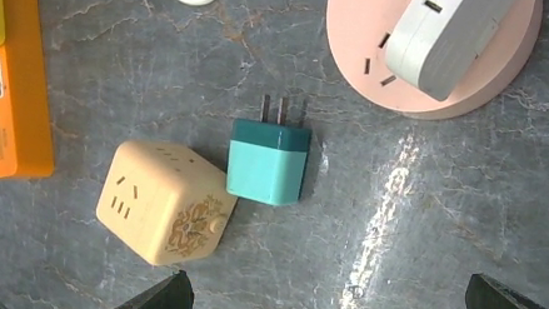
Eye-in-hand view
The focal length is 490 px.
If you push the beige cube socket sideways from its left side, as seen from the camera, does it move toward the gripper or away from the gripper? toward the gripper
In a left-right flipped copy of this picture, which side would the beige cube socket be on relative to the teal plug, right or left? right
